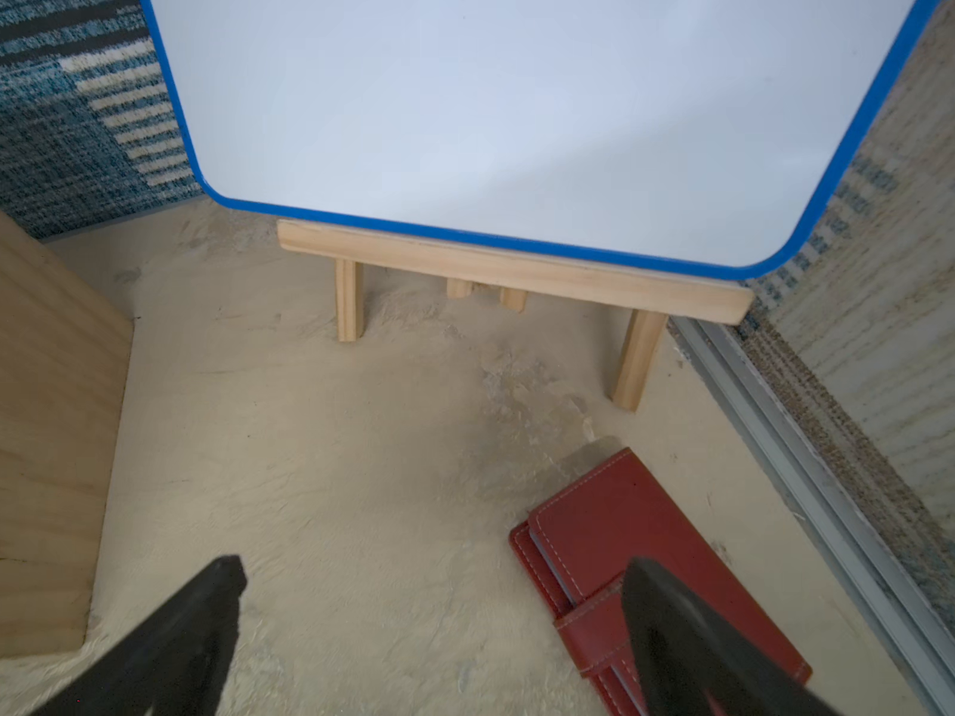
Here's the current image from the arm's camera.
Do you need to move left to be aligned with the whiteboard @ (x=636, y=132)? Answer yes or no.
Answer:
no
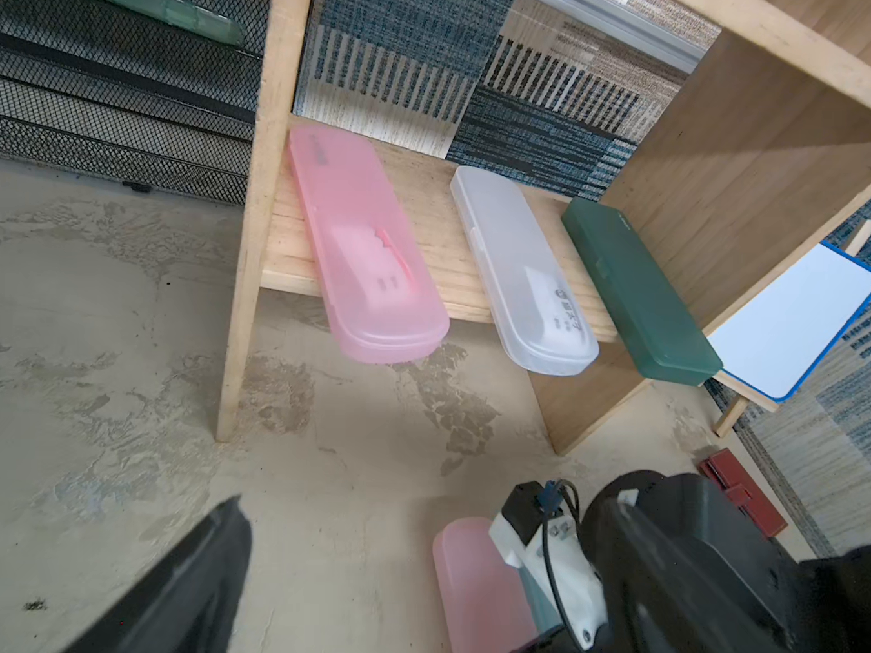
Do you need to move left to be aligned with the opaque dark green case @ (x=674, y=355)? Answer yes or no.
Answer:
no
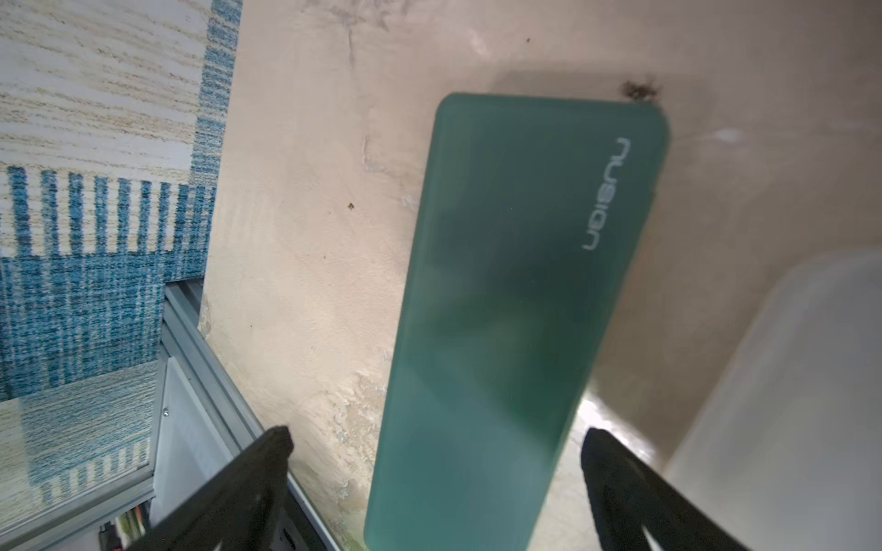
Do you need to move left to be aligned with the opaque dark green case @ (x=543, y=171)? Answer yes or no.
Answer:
no
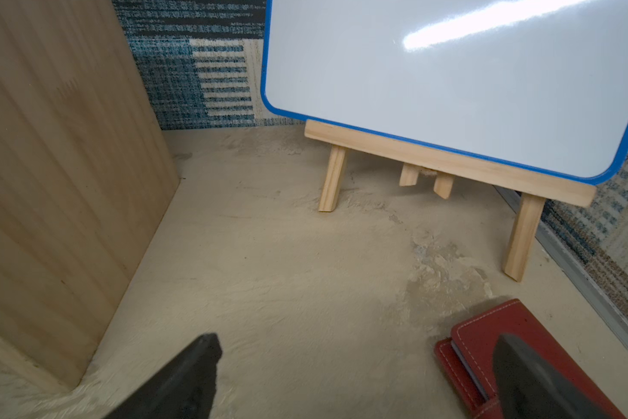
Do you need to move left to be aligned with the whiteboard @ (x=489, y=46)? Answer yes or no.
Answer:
no
